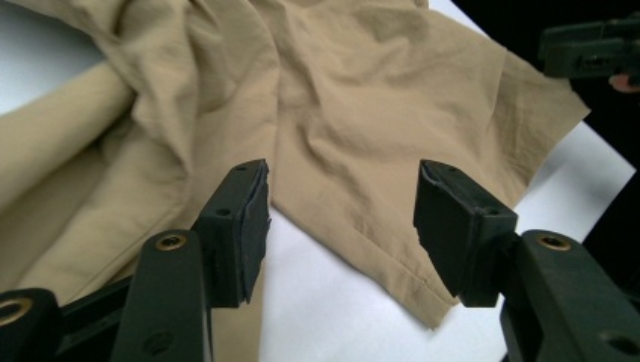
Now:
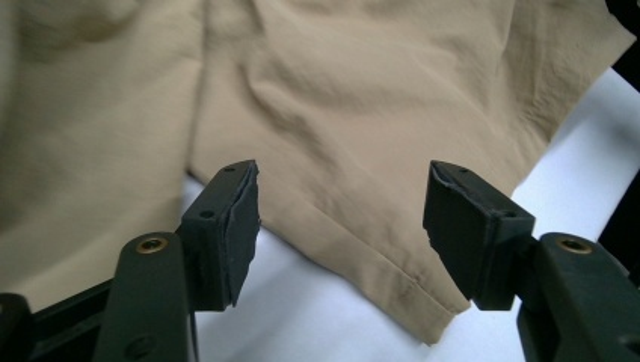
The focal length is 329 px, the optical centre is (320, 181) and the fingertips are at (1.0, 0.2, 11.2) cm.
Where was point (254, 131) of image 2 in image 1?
[311, 175]
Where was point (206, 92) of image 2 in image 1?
[278, 146]
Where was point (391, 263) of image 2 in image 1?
[407, 270]
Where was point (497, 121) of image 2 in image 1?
[487, 168]
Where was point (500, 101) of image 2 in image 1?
[489, 153]
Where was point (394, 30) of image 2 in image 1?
[409, 99]
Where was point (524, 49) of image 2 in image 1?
[508, 114]
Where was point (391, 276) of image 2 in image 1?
[407, 279]
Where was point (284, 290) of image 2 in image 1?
[334, 293]
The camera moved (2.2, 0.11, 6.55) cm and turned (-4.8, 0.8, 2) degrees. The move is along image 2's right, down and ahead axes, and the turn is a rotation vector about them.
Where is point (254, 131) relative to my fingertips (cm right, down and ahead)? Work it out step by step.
Same point in image 1: (311, 175)
Lens distortion: small
Corrected for the turn = (311, 175) rotated by (4.8, -0.8, -2) degrees = (306, 148)
Parallax in x = 306 - 254 = 52 px
Pixels from centre = 306 - 320 = -14 px
Depth = (focal length · move right - pixels from centre · move ahead) / parallax = (329 · 2.2 - (-14) · 6.55) / 52 = (723.8 - (-91.7)) / 52 = 815.5 / 52 = 15.7 cm
Right of the camera = (x - centre x) · depth / focal length = (254 - 320) · 15.7 / 329 = -3.1 cm
Down from the camera = (y - centre y) · depth / focal length = (131 - 181) · 15.7 / 329 = -2.4 cm
From the fingertips = (right, down, depth) - fingertips = (-3.1, -2.4, 15.7) - (1.0, 0.2, 11.2) = (-4.1, -2.6, 4.5) cm
Between the fingers? no
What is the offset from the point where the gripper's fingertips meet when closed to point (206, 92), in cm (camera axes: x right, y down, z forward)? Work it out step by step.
Same point in image 1: (278, 146)
Lens distortion: small
Corrected for the turn = (278, 146) rotated by (4.8, -0.8, -2) degrees = (271, 119)
Parallax in x = 271 - 206 = 65 px
Pixels from centre = 271 - 320 = -49 px
Depth = (focal length · move right - pixels from centre · move ahead) / parallax = (329 · 2.2 - (-49) · 6.55) / 65 = (723.8 - (-320.95)) / 65 = 1044.75 / 65 = 16.1 cm
Right of the camera = (x - centre x) · depth / focal length = (206 - 320) · 16.1 / 329 = -5.6 cm
Down from the camera = (y - centre y) · depth / focal length = (92 - 181) · 16.1 / 329 = -4.4 cm
From the fingertips = (right, down, depth) - fingertips = (-5.6, -4.4, 16.1) - (1.0, 0.2, 11.2) = (-6.6, -4.6, 4.9) cm
Between the fingers? no
